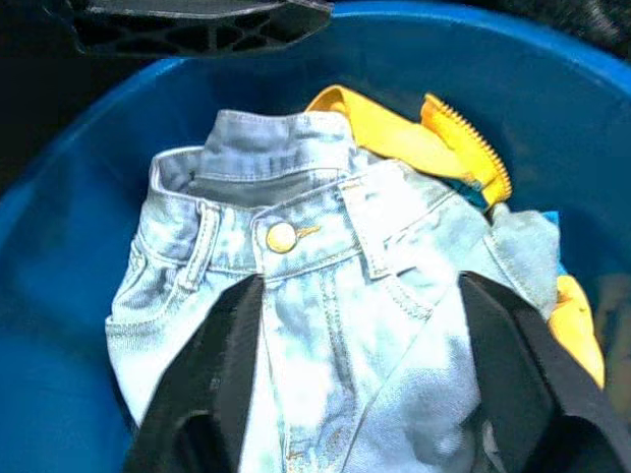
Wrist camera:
Question: Looking at this photo, is pixel (166,46) or pixel (115,431) farther from where the picture was taken?
Answer: pixel (115,431)

Question: I'd like the distance from the camera to pixel (625,35). Use inches. Leave out the unit.
Answer: 6.6

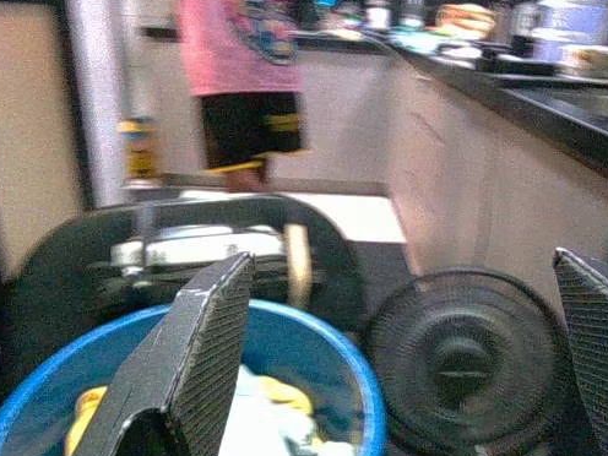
Question: Looking at this photo, is pixel (121,233) or pixel (32,430) farther from where the picture was taken?
Answer: pixel (121,233)

Question: I'd like the distance from the camera to pixel (184,352). Use inches. Leave out the unit.
Answer: 3.0

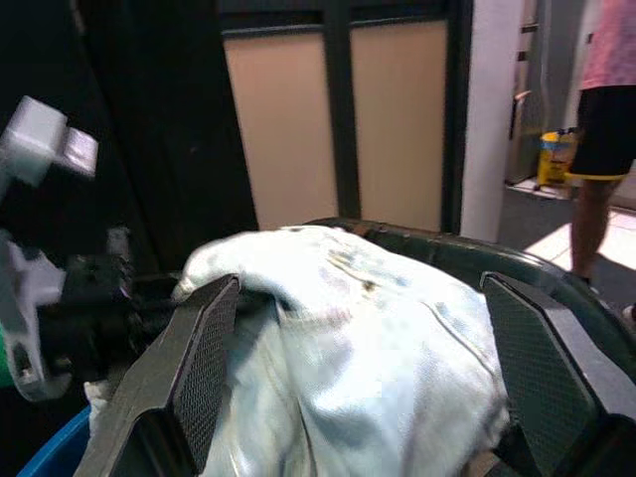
Question: Looking at this photo, is pixel (365,101) or pixel (124,194) farther from where the picture was taken?
Answer: pixel (365,101)

Question: I'd like the distance from the camera to pixel (350,79). Use inches. Leave out the unit.
Answer: 34.9

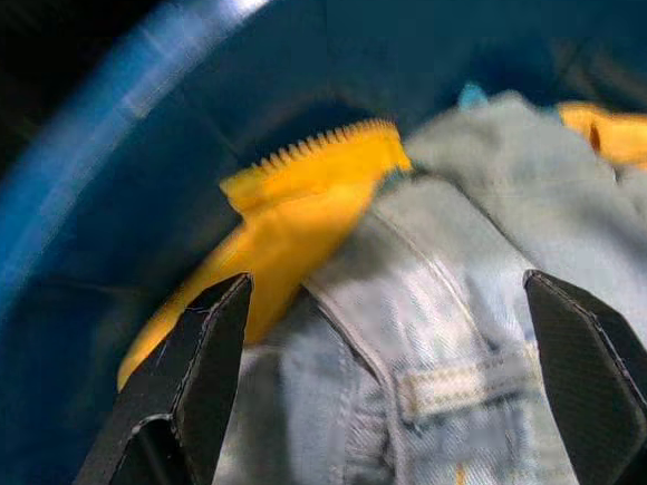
Question: Looking at this photo, is pixel (328,197) or pixel (184,146) farther from where the picture was taken?
Answer: pixel (328,197)

Question: I'd like the distance from the camera to pixel (353,340). Use inches. Leave out the unit.
Answer: 5.5

